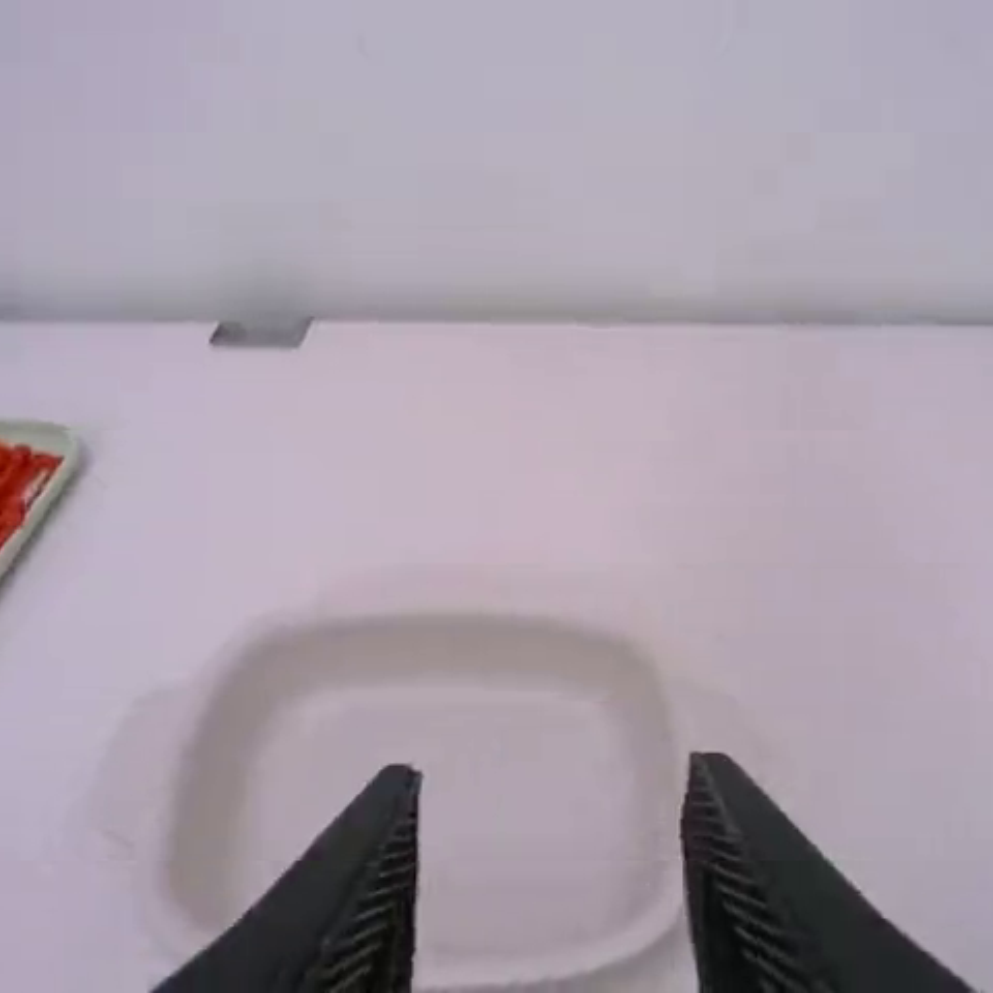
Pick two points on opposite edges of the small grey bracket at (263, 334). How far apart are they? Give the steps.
Real size ≈ 6.6 cm
Edges: (212, 334), (305, 334)
Apparent size = 305 − 212 = 93 px
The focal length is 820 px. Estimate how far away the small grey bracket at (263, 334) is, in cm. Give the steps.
Distance from the camera = focal length × real size ÷ apparent size = 820 × 6.6 ÷ 93 = 58.2 cm
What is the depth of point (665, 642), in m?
0.38
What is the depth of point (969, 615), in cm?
38.3
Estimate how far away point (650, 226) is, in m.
0.53
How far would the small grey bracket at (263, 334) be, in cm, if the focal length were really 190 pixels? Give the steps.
Distance from the camera = focal length × real size ÷ apparent size = 190 × 6.6 ÷ 93 = 13.5 cm
